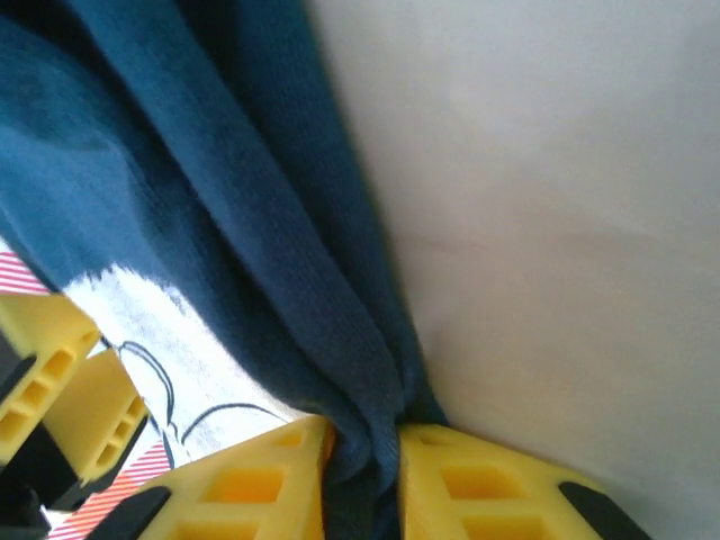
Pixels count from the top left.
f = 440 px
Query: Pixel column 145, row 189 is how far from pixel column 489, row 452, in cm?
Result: Around 7.6 centimeters.
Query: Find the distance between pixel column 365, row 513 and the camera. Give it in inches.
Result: Around 3.4 inches.
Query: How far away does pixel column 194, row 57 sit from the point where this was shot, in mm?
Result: Around 63 millimeters.
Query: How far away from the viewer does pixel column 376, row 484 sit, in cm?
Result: Around 8.7 centimeters.
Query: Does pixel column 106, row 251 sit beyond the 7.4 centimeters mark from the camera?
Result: Yes.
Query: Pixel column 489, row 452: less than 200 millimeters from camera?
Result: Yes.
